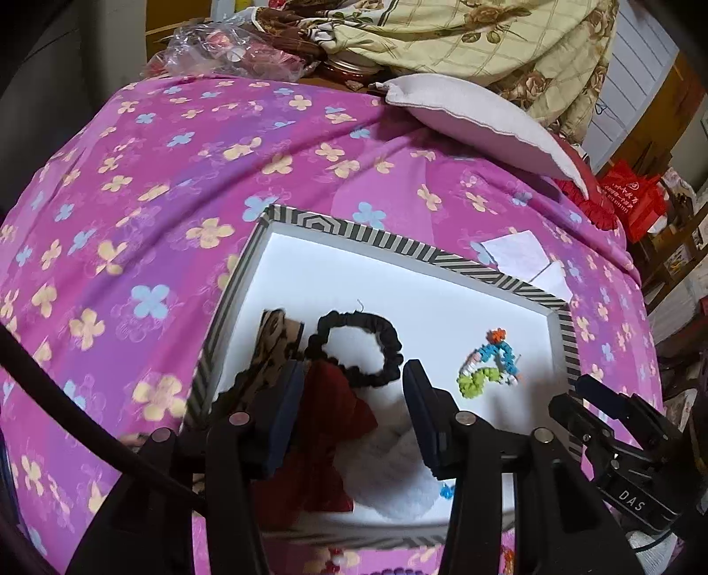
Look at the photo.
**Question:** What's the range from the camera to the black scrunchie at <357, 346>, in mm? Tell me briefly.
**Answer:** From the lens, the black scrunchie at <357, 346> is about 206 millimeters away.

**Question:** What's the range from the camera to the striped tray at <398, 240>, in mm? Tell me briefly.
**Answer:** From the lens, the striped tray at <398, 240> is about 222 millimeters away.

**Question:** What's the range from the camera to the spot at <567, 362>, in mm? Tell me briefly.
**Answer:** From the lens, the spot at <567, 362> is about 223 millimeters away.

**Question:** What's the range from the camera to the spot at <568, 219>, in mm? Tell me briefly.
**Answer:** From the lens, the spot at <568, 219> is about 383 millimeters away.

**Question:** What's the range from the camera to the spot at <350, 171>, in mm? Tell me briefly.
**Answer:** From the lens, the spot at <350, 171> is about 283 millimeters away.

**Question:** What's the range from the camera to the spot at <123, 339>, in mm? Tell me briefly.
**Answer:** From the lens, the spot at <123, 339> is about 160 millimeters away.

